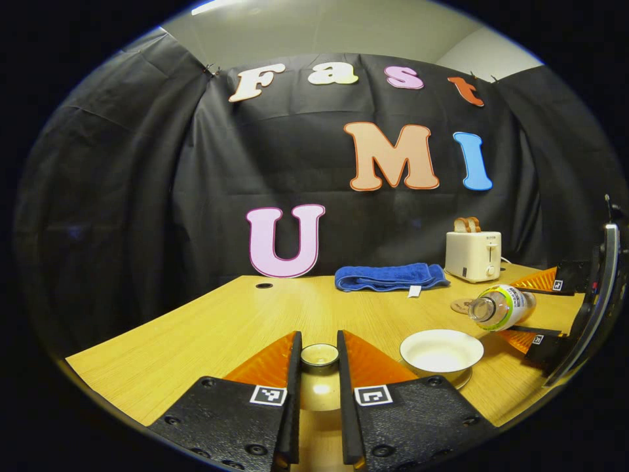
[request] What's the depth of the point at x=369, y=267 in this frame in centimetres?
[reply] 66.0 cm from the camera.
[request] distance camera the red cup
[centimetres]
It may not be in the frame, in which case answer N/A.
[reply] N/A
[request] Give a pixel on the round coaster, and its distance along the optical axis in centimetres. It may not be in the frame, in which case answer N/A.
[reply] x=462, y=306, 32.2 cm
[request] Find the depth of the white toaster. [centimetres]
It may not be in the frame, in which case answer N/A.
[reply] It's about 45.9 cm away.
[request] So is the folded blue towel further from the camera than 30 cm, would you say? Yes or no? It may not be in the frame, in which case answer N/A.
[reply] yes
